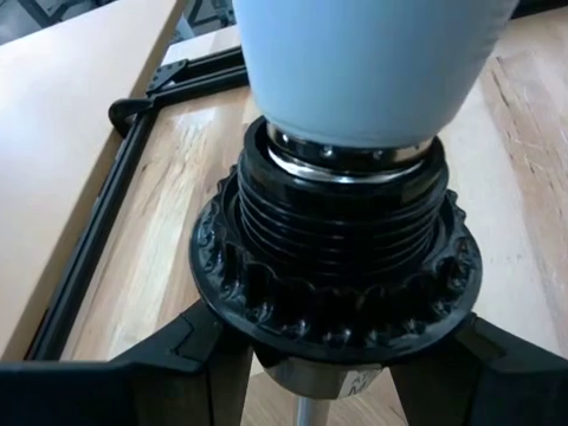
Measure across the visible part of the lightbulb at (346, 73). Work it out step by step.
Actual span ≈ 3.2 cm
Edge pixels: (249, 73), (478, 73)
Span in pixels = 478 − 249 = 229 px
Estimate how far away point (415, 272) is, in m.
0.064
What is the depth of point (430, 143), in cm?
6.0
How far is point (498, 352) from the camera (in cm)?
6.1
